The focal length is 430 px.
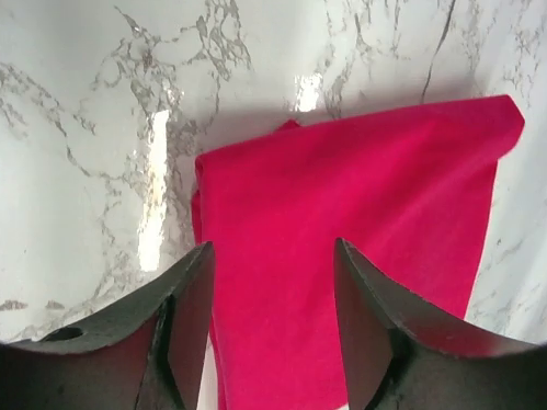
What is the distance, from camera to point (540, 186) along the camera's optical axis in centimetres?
41.4

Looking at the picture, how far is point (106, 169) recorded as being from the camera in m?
0.206

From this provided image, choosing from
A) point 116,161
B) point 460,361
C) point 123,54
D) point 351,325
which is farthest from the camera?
point 116,161

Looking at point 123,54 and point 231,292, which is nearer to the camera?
point 123,54

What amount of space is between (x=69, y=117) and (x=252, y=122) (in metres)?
0.090

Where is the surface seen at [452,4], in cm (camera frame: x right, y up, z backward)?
(11.1, 12.5, -26.2)

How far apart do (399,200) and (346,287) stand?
171 mm

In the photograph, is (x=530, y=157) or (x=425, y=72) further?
(x=530, y=157)

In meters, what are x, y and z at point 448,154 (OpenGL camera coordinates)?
(0.117, 0.034, -0.283)

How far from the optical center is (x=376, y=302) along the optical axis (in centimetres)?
8.9

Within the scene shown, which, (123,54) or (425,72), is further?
(425,72)

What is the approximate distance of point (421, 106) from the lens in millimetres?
265

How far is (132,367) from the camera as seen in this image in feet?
0.213

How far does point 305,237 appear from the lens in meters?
0.253

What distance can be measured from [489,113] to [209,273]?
0.233 meters

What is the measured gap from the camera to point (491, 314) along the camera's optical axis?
1.605ft

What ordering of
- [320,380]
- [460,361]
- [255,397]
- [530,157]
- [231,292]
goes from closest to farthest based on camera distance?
[460,361], [231,292], [255,397], [320,380], [530,157]

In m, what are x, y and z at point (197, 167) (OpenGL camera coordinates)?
(-0.035, 0.018, -0.202)

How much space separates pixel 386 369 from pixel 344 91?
0.661 feet

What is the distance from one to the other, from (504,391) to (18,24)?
19.3cm

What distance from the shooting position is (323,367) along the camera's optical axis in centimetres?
31.3

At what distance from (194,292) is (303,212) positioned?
0.442ft

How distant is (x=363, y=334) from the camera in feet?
0.315
